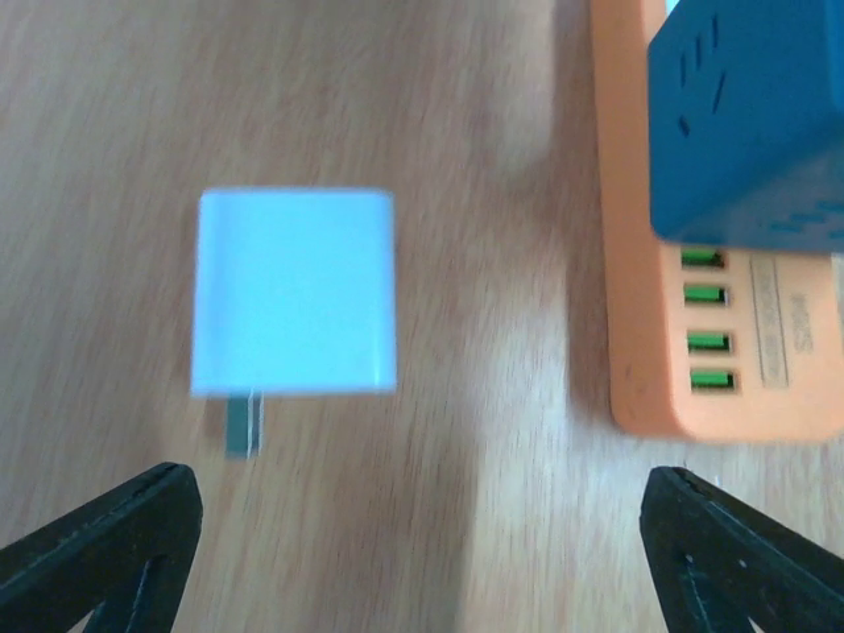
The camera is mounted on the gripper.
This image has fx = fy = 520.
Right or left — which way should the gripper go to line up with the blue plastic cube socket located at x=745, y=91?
right
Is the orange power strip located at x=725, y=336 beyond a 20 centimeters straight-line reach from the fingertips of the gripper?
no
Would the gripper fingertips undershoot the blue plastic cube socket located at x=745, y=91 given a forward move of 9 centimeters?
no
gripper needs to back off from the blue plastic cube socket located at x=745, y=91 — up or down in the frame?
down
